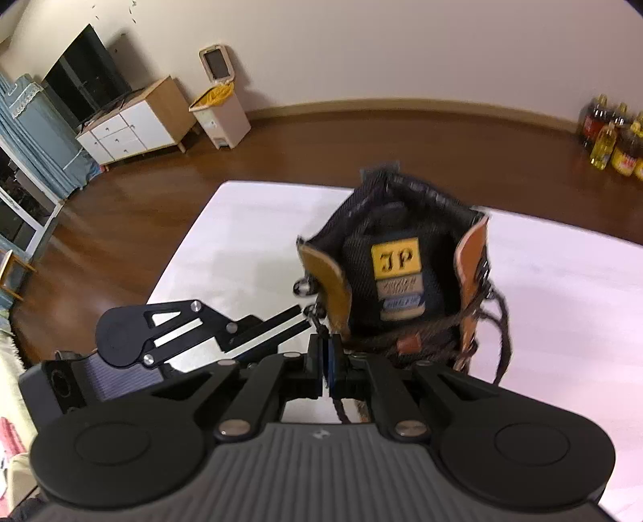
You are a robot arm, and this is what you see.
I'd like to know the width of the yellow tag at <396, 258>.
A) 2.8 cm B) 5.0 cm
A
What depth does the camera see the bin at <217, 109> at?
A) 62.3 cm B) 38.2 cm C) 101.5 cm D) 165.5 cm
D
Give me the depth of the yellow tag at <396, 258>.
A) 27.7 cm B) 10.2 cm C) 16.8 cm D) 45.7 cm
C
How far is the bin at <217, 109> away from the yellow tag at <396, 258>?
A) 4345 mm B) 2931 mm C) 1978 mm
C
